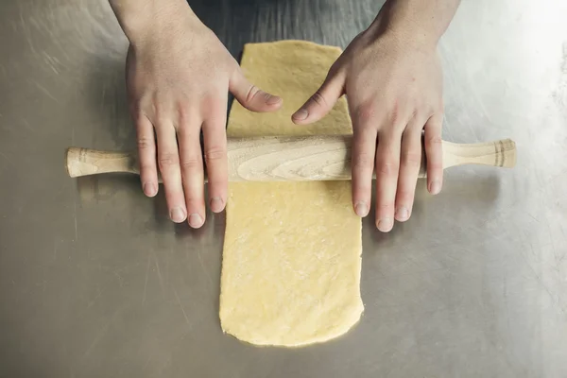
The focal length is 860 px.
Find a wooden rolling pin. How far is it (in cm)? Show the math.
Pixel: (293, 158)
Edges: (66, 162), (512, 154)
Apparent size = √((512 − 66)² + (162 − 154)²) = 446 px
True size ≈ 40.8 cm
Distance from the camera = focal length × true size ÷ apparent size = 860 × 40.8 ÷ 446 = 78.7 cm
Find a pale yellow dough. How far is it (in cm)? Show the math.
Pixel: (288, 219)
Edges: (288, 41), (291, 344)
Apparent size = √((291 − 288)² + (344 − 41)²) = 303 px
True size ≈ 28.3 cm
Distance from the camera = focal length × true size ÷ apparent size = 860 × 28.3 ÷ 303 = 80.3 cm
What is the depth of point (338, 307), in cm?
77.9
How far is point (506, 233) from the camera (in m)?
0.833
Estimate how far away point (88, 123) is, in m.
0.898
